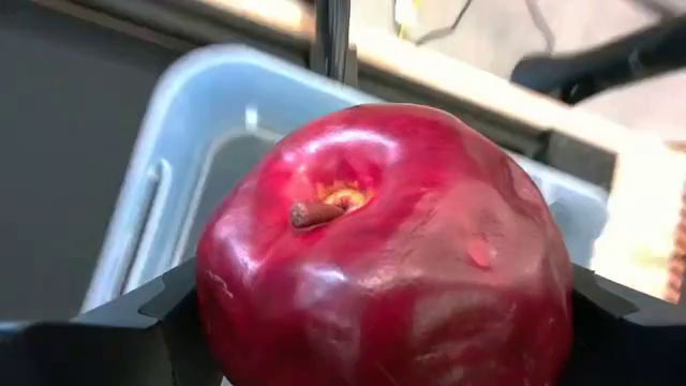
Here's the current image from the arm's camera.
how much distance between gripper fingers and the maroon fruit It's 5.1 centimeters.
